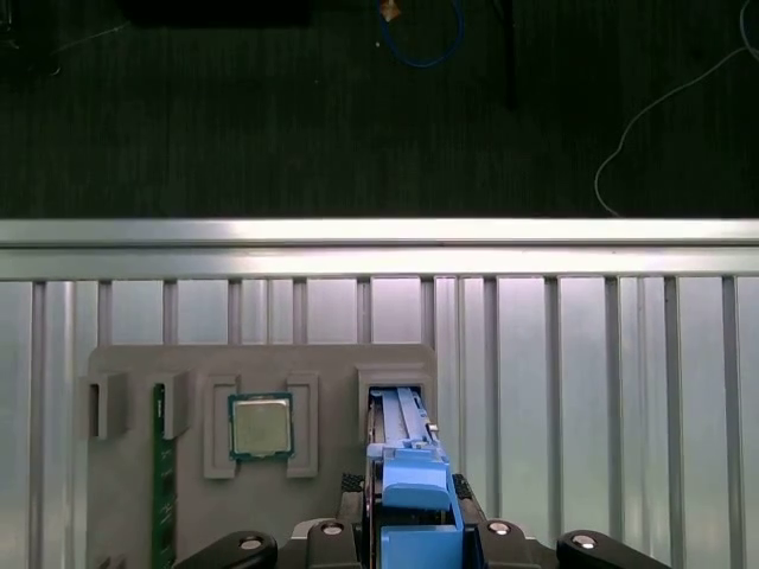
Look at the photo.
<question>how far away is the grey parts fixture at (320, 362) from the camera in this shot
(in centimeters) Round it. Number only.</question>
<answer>28</answer>
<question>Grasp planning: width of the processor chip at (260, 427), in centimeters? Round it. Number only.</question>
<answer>3</answer>
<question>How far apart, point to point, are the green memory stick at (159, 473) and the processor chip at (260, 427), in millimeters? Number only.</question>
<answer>59</answer>
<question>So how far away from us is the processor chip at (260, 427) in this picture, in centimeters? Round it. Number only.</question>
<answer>26</answer>
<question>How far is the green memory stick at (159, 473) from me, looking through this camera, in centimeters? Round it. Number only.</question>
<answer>26</answer>
